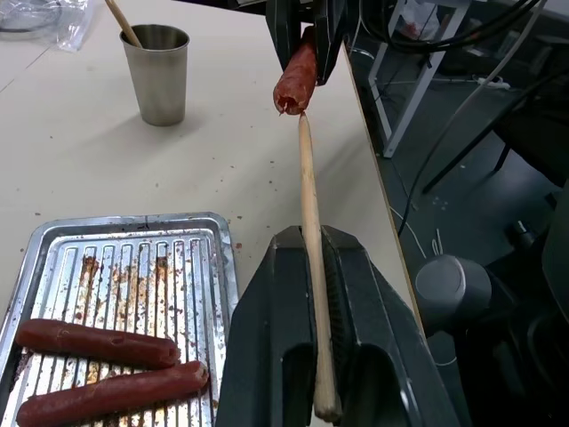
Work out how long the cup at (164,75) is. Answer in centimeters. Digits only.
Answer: 9.7
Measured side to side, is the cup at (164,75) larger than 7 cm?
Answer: No.
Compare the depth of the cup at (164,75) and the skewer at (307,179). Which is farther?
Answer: cup
